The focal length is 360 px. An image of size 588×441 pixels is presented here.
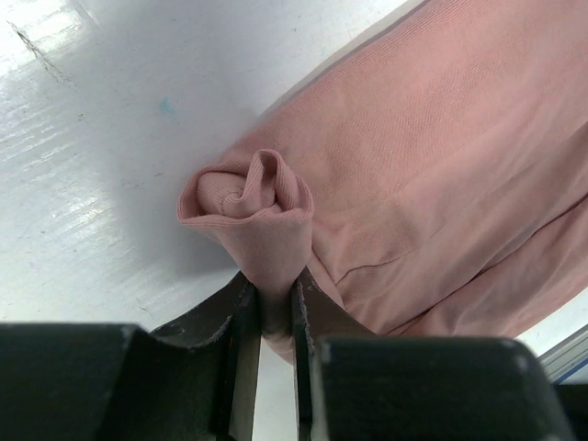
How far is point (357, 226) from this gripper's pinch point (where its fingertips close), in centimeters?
3.9

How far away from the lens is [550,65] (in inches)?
5.99

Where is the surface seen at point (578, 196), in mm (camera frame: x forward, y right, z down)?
(210, 169, -16)

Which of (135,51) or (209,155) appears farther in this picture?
(209,155)

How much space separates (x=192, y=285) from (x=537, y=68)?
172 mm

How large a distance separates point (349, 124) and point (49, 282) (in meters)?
0.122

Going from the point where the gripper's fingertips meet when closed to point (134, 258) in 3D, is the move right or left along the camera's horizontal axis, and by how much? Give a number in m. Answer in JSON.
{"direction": "left", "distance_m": 0.053}

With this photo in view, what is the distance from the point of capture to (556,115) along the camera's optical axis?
167 mm

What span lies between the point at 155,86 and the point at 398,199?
0.340 feet

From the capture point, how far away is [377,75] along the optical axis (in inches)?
5.07

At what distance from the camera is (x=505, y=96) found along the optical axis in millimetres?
152

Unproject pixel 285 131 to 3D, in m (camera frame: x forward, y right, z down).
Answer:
(0.126, -0.003, -0.032)

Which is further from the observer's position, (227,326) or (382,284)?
(382,284)

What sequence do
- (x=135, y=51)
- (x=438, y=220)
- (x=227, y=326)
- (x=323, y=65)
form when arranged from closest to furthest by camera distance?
(x=227, y=326) < (x=135, y=51) < (x=323, y=65) < (x=438, y=220)

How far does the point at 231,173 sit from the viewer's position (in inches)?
4.99

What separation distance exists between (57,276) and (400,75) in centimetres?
14.3

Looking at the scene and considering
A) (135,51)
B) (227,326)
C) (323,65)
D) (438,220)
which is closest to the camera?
(227,326)

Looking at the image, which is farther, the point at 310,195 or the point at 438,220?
the point at 438,220

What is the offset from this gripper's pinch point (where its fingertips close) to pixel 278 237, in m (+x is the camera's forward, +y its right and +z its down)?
(-0.030, 0.001, -0.013)

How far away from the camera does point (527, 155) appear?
0.581ft

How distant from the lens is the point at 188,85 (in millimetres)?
111

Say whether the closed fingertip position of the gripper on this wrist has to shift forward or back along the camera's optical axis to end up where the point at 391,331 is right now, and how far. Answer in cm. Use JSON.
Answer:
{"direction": "forward", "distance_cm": 6.6}

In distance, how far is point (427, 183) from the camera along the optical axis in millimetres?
157

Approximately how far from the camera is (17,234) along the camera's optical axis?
11.4cm

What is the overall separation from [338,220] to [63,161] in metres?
0.101

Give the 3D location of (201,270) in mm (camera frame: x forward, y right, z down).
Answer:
(147, -37, 20)

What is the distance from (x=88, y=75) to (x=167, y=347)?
0.091 metres
